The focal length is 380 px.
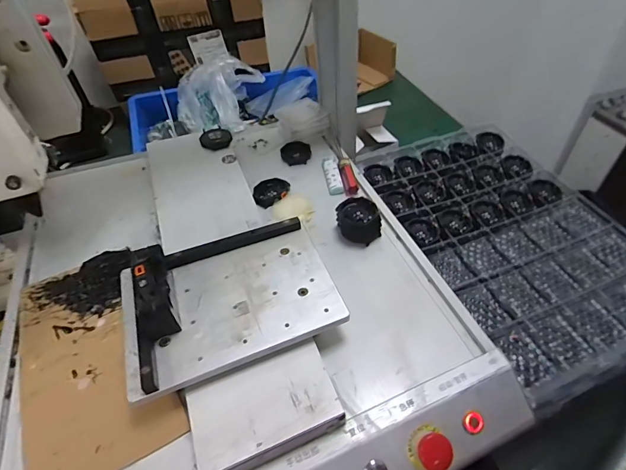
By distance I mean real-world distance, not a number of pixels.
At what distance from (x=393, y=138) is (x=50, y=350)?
658 mm

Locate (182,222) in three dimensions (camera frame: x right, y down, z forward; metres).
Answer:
(-0.159, -0.015, 0.490)

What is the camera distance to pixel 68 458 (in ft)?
1.09

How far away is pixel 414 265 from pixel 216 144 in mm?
356

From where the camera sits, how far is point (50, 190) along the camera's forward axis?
59.1cm

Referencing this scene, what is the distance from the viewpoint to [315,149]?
2.094ft

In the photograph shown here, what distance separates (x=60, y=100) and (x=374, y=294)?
361 millimetres

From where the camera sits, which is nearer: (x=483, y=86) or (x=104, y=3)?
(x=104, y=3)

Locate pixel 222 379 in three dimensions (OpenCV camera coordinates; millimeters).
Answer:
(-78, 127, 346)

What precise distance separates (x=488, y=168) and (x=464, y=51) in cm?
111.8

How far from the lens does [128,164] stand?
61.7cm

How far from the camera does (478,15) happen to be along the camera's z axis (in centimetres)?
134.7

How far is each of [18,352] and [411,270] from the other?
416 mm

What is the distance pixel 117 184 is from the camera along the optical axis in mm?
590

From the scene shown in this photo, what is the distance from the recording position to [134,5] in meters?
0.80

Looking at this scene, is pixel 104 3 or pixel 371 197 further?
pixel 104 3

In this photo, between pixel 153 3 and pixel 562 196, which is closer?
pixel 562 196

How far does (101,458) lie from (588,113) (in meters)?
1.34

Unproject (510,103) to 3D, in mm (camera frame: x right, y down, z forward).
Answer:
(767, -509, 1399)

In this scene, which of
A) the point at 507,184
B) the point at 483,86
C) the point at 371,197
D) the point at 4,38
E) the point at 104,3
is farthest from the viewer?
the point at 483,86

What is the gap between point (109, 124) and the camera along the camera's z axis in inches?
38.89

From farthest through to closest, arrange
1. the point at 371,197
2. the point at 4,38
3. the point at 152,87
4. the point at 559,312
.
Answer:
the point at 152,87
the point at 371,197
the point at 559,312
the point at 4,38

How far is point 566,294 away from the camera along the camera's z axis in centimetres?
45.3
